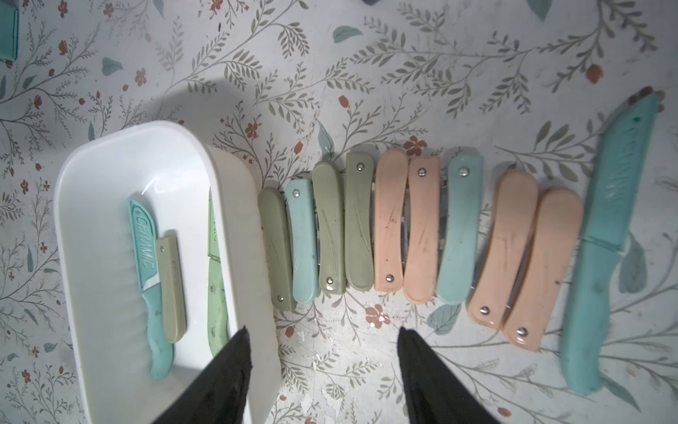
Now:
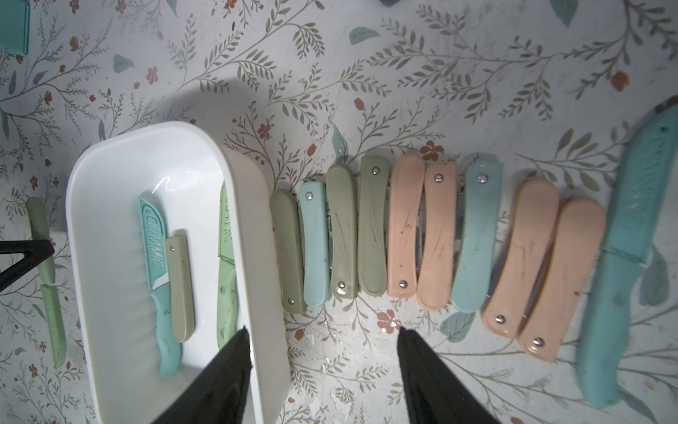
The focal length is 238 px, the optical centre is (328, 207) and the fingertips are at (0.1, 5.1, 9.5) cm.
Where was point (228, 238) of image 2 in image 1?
[216, 237]
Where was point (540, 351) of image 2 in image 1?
[524, 340]
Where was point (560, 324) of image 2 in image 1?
[542, 313]
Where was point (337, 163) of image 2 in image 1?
[323, 160]
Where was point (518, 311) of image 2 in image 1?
[502, 302]
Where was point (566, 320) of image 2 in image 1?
[548, 309]
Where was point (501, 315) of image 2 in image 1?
[485, 306]
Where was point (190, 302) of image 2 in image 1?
[181, 302]
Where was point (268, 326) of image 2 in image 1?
[258, 324]
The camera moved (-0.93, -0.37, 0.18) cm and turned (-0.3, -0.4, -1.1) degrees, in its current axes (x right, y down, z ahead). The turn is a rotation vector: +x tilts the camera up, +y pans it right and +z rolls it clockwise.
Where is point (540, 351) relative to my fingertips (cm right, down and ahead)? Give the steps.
Same point in image 1: (524, 340)
Lens distortion: small
Corrected for the turn = (524, 340) rotated by (0.3, 0.4, 1.1) degrees = (524, 343)
Parallax in x = 524 - 540 = -16 px
Pixels from centre = 524 - 328 = 196 px
Depth = (focal length × move right - pixels from centre × move ahead) / parallax = (238 × (-0.93) - 196 × 0.18) / (-16) = (-221.34 - 35.28) / (-16) = -256.62 / (-16) = 16.0 cm
Right of the camera ≈ 14.3 cm
Down from the camera ≈ 9.0 cm
From the fingertips = (right, down, depth) - fingertips = (14.3, 9.0, 16.0) - (0.1, 5.1, 9.5) = (14.2, 3.9, 6.5) cm
Between the fingers? no
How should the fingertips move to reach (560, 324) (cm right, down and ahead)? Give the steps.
Same point in image 1: (542, 313)
Lens distortion: small
Corrected for the turn = (542, 313) rotated by (0.3, 0.4, 1.1) degrees = (542, 316)
Parallax in x = 542 - 560 = -18 px
Pixels from centre = 542 - 328 = 214 px
Depth = (focal length × move right - pixels from centre × move ahead) / parallax = (238 × (-0.93) - 214 × 0.18) / (-18) = (-221.34 - 38.52) / (-18) = -259.86 / (-18) = 14.4 cm
Right of the camera ≈ 14.1 cm
Down from the camera ≈ 6.6 cm
From the fingertips = (right, down, depth) - fingertips = (14.1, 6.6, 14.4) - (0.1, 5.1, 9.5) = (14.0, 1.5, 4.9) cm
Between the fingers? no
